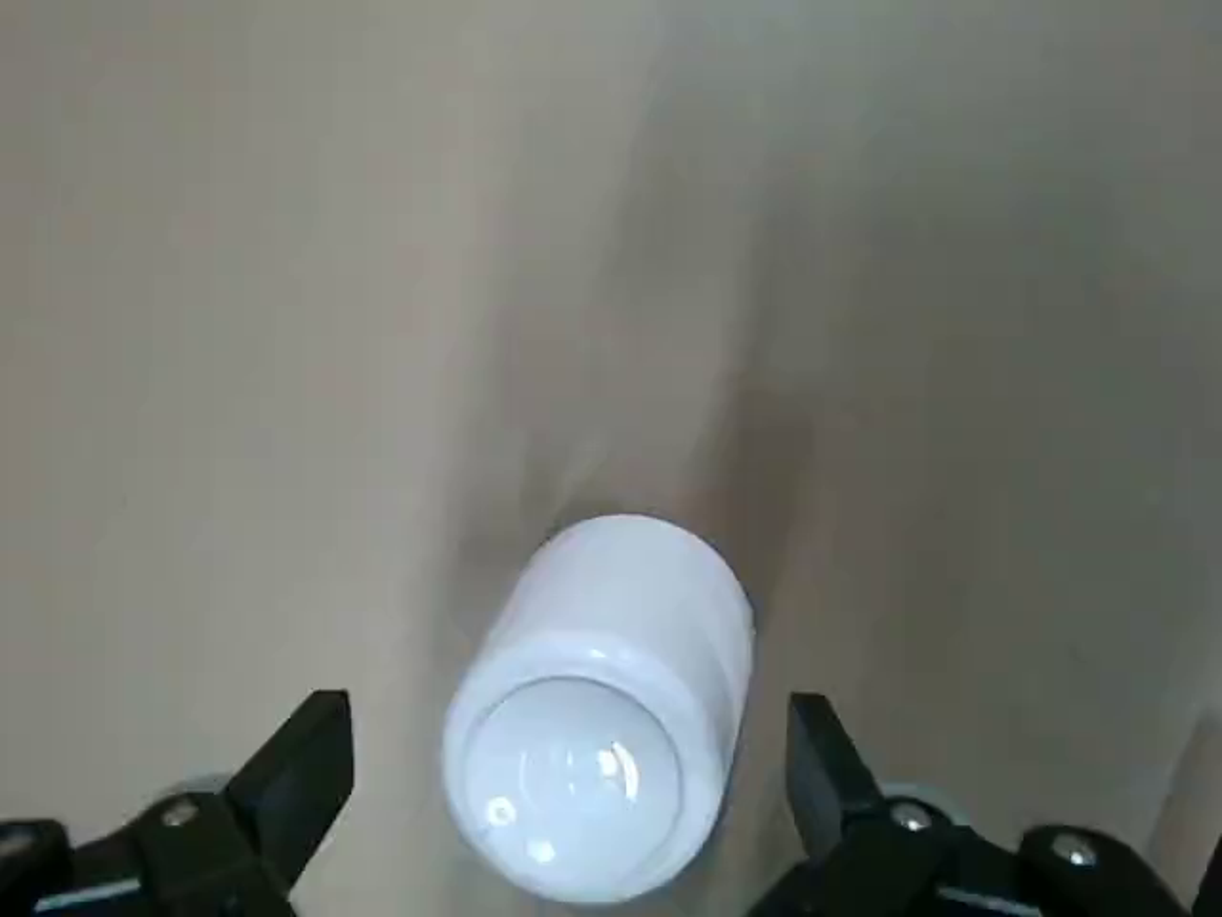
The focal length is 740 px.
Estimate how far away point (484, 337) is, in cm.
21.9
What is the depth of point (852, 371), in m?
0.206
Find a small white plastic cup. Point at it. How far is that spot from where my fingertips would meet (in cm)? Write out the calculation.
Where the fingertips would meet: pixel (575, 709), depth: about 15.6 cm
Small white plastic cup: pixel (596, 715), depth: about 13.9 cm
Forward = object depth - fingertip depth = 13.9 - 15.6 = -1.7 cm
Right of the fingertips: about 0.5 cm
Down from the fingertips: about -0.4 cm
Straight-line distance = sqrt(forward^2 + right^2 + down^2) = sqrt((-1.7)^2 + 0.5^2 + (-0.4)^2) = 1.8 cm
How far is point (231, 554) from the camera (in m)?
0.237
